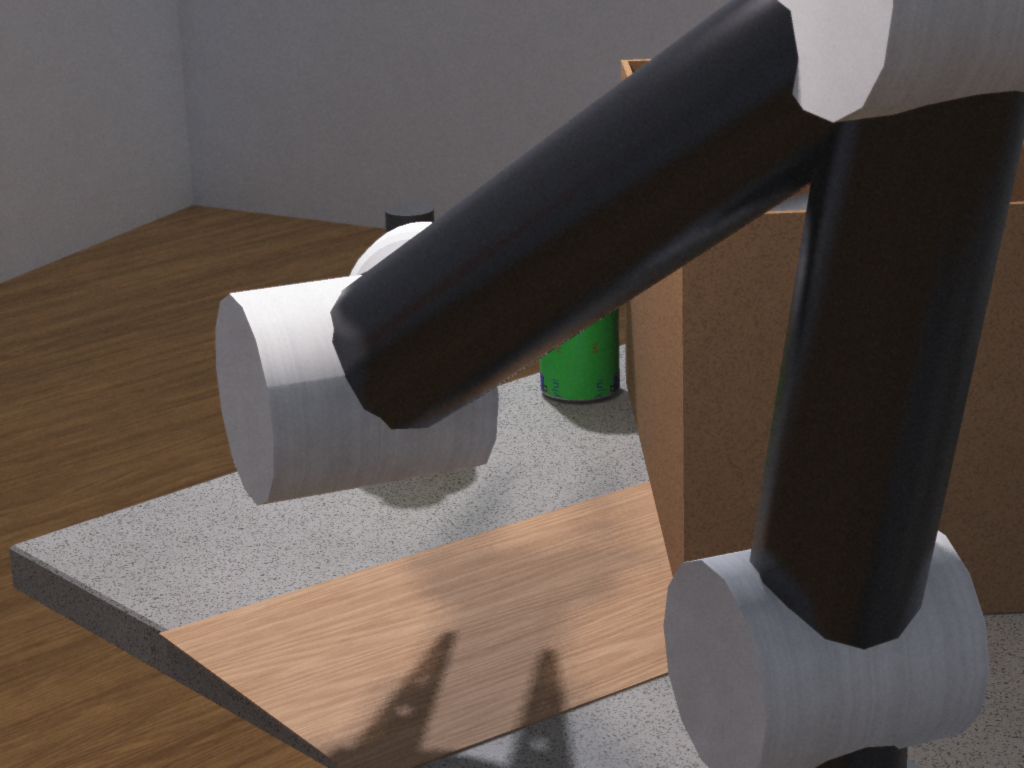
In the real scene, the surface at x=13, y=176 and the surface at x=1018, y=467 are separated by 384.9 cm, point to point.
Along the optical axis, the surface at x=158, y=22 is offset behind the surface at x=1019, y=435 by 395.2 cm.
In this photo, of the surface at x=1018, y=467 and the surface at x=728, y=646, the one closer to the camera is the surface at x=728, y=646.
The distance separating the surface at x=728, y=646 and the surface at x=1019, y=435 is roughly 33.0 cm.
Between the surface at x=866, y=471 and the surface at x=13, y=176, the object deeper in the scene is the surface at x=13, y=176.
Measured from the camera, the surface at x=348, y=87 is 500.9 cm away.
